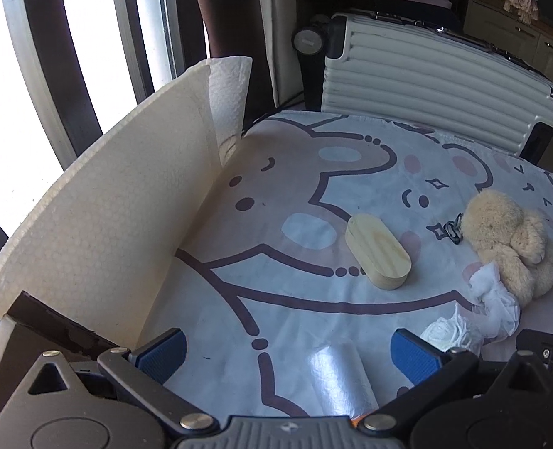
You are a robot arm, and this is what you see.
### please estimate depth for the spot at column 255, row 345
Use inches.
It's 10.8in away.

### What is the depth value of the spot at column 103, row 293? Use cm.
The spot at column 103, row 293 sits about 25.9cm away.

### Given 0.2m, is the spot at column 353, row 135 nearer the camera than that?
No.

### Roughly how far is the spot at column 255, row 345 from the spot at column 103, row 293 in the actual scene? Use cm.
The distance is about 15.6cm.

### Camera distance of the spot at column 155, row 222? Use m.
Estimated at 0.328m.

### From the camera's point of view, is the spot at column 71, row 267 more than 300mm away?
No.

